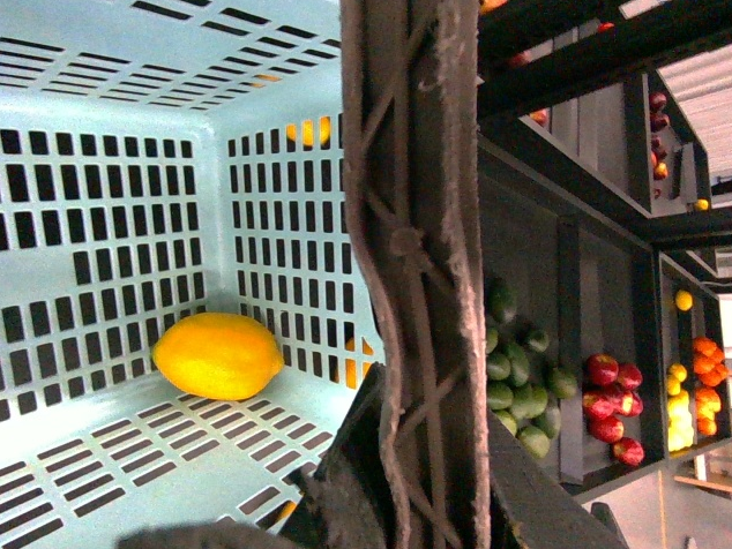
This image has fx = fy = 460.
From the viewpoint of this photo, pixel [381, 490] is 2.8 in away.
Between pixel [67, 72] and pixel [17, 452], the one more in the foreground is pixel [67, 72].
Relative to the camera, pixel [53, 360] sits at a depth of 11.2 in.
